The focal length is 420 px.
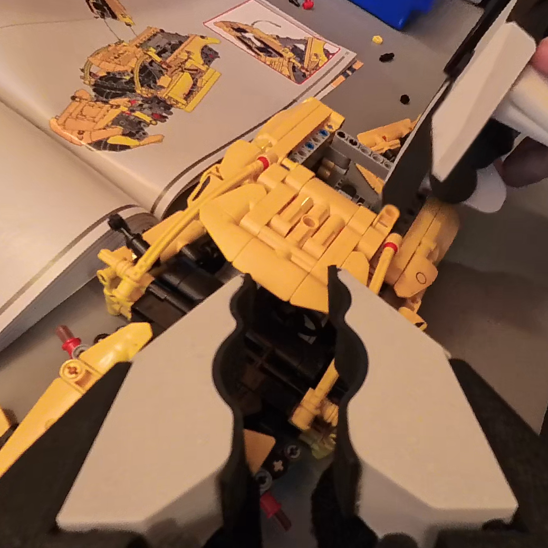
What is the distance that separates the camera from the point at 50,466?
0.070 metres

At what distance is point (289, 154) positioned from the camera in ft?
0.730

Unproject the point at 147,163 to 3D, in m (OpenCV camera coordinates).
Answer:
(-0.066, -0.057, 0.237)

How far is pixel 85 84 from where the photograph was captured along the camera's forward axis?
263 mm

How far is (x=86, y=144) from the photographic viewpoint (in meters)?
0.234

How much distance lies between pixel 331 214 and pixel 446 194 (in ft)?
0.239

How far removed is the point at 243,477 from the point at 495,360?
0.690ft

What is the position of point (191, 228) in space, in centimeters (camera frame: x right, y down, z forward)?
(-3.2, -1.7, 17.5)

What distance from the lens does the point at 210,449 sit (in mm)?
72

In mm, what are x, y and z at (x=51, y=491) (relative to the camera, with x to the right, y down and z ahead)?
(-35, 35, 66)

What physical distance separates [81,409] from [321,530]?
12.7 cm

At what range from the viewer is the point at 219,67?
1.066 feet

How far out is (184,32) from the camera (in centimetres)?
34.1

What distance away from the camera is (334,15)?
0.427 m

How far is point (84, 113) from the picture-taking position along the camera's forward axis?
0.248 metres
